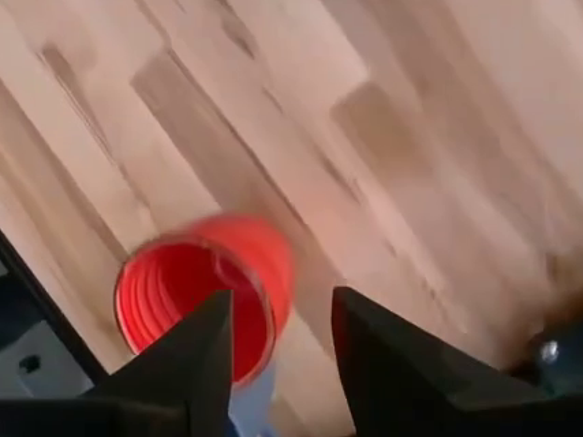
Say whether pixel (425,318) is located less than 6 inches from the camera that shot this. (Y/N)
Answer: N
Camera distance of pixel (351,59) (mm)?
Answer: 274 millimetres
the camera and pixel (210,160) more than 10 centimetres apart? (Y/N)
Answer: Y
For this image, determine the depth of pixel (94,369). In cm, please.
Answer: 37.6 centimetres
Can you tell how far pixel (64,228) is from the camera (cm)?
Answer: 35.0 centimetres
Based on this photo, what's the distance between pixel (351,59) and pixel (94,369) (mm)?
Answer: 330 millimetres
